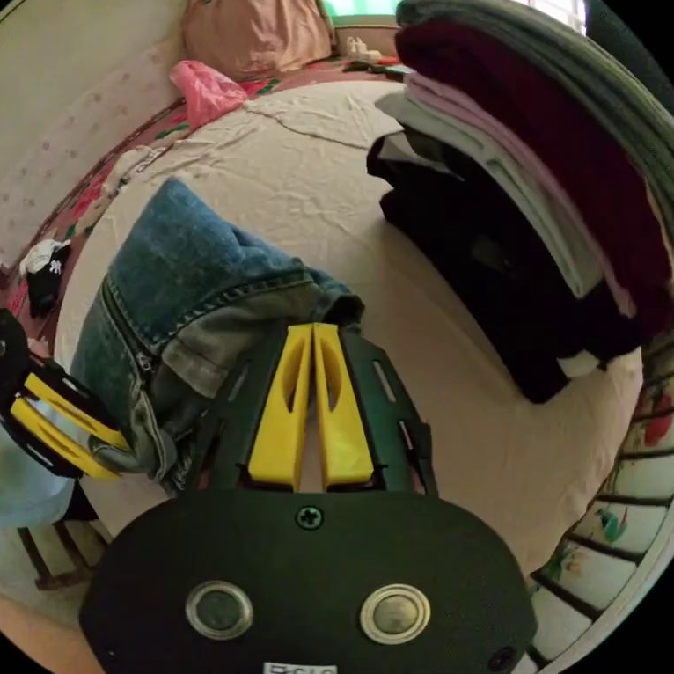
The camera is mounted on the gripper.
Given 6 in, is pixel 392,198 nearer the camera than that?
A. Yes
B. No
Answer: B. No
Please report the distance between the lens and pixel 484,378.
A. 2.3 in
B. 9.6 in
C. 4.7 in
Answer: B. 9.6 in
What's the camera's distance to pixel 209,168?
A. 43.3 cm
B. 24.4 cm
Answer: A. 43.3 cm
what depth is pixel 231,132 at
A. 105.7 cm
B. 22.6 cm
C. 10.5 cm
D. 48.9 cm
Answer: D. 48.9 cm
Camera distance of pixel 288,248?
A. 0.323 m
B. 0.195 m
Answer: A. 0.323 m
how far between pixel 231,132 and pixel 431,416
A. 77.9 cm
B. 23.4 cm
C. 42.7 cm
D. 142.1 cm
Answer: A. 77.9 cm
